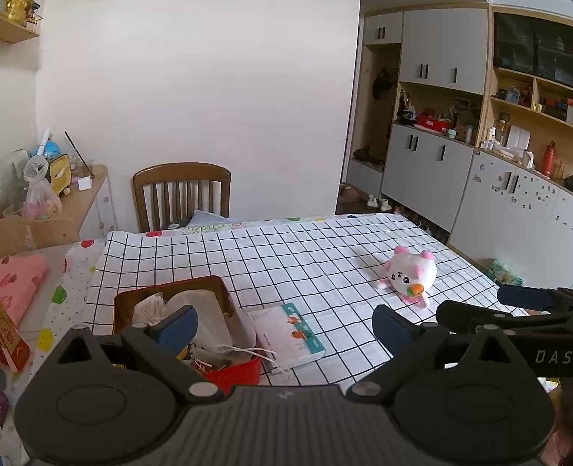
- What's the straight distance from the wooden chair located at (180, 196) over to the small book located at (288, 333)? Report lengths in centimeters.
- Approximately 105 cm
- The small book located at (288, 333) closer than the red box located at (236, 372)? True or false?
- False
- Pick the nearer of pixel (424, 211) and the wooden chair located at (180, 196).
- The wooden chair located at (180, 196)
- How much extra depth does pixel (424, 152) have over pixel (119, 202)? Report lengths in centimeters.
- Approximately 117 cm
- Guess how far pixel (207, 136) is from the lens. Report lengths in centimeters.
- Approximately 122 cm
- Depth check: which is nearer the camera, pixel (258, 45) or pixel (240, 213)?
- Pixel (258, 45)
